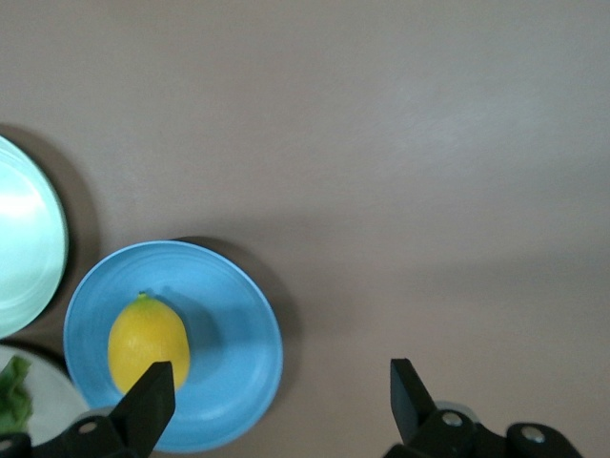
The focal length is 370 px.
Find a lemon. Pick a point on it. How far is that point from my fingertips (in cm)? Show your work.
Where the fingertips would meet: pixel (283, 364), depth ≈ 16.4 cm
Lemon: pixel (147, 343), depth ≈ 29.3 cm
Ahead = object depth − fingertip depth = 29.3 − 16.4 = 12.9 cm
Right of the fingertips ≈ -11.7 cm
Down from the fingertips ≈ 3.0 cm
Distance = √(ahead² + right² + down²) = √(12.9² + (-11.7)² + 3.0²) = 17.7 cm
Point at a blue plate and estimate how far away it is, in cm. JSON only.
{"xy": [234, 334], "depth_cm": 33.3}
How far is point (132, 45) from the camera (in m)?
0.31
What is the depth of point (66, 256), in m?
0.33
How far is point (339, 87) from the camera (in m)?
0.30
